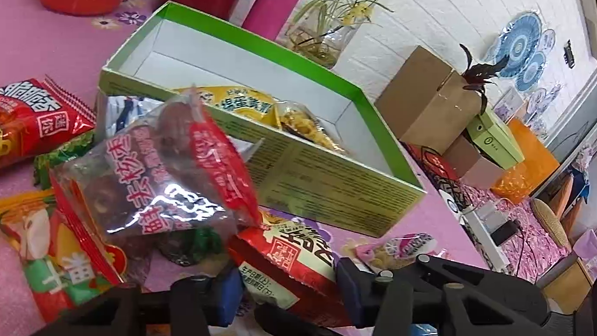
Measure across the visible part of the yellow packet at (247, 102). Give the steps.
Physical size ≈ 6.8 cm
Edges: (201, 87), (277, 113)
Size in the image = sqrt((277 - 201)^2 + (113 - 87)^2) = 80 px
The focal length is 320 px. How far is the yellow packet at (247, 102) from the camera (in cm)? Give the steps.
Depth = focal length * physical size / size in the image = 320 * 6.8 / 80 = 27.2 cm
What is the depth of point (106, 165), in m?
0.111
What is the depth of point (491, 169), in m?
0.953
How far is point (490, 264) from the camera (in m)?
0.644
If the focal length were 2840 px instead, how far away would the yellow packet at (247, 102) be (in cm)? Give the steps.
Depth = focal length * physical size / size in the image = 2840 * 6.8 / 80 = 241.4 cm
